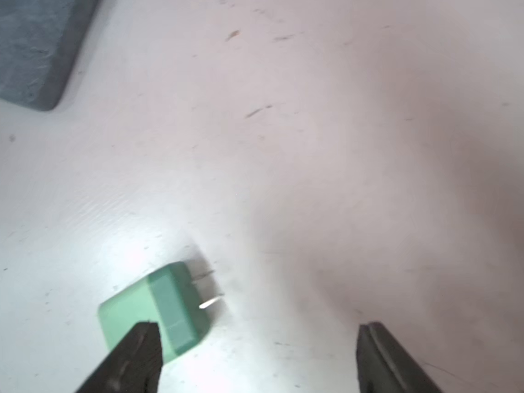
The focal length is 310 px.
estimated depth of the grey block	0.201 m
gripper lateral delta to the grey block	Left by 0.160 m
